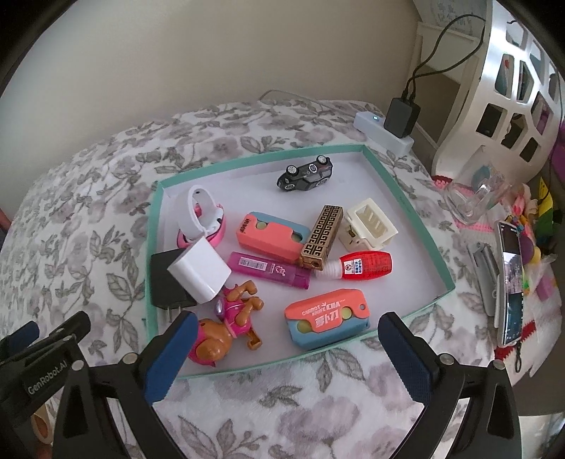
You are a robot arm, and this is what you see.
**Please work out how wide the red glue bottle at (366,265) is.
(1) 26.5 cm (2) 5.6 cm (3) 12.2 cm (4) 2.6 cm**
4

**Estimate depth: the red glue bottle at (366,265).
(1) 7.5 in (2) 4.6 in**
1

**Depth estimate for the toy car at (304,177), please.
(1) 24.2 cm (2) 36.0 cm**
1

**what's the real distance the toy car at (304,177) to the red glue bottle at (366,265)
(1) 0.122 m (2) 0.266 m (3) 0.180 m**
1

